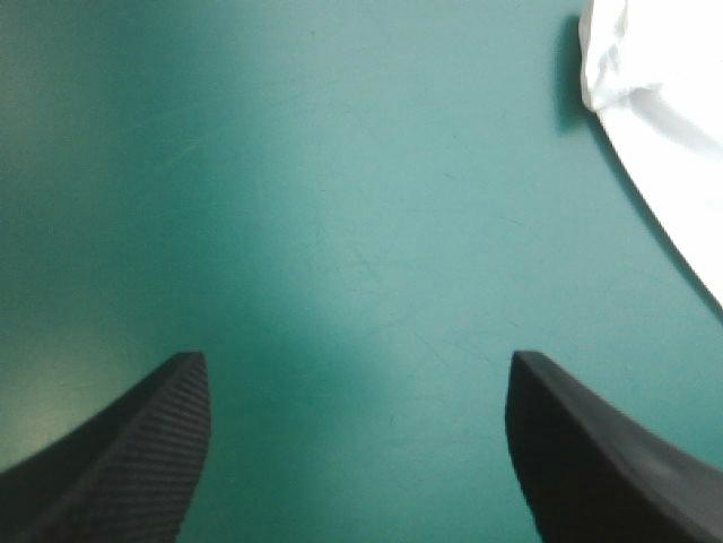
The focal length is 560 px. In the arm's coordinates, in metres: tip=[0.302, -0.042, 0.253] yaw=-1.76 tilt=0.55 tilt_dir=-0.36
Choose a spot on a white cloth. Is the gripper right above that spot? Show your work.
White cloth: at (651, 76)
Where the gripper would land: (329, 363)
Offset right in the image ≈ 0.174 m
Offset up in the image ≈ 0.147 m
Image right, in the arm's axes = (cos(yaw), sin(yaw)) = (cos(-1.76), sin(-1.76)) = (-0.188, -0.982)
Image up, in the arm's axes = (-sin(yaw), cos(yaw)) = (0.982, -0.188)
Move = offset right · image right + offset up · image up = 0.174 · (-0.188, -0.982) + 0.147 · (0.982, -0.188) = (0.112, -0.199) m
Target = tip + move = (0.302, -0.042) + (0.112, -0.199) = (0.414, -0.241) m
Distance to move = √(0.112² + (-0.199)²) = 0.228 m
Lined up (within 0.02 m)? 0.228 ≥ 0.02, so no
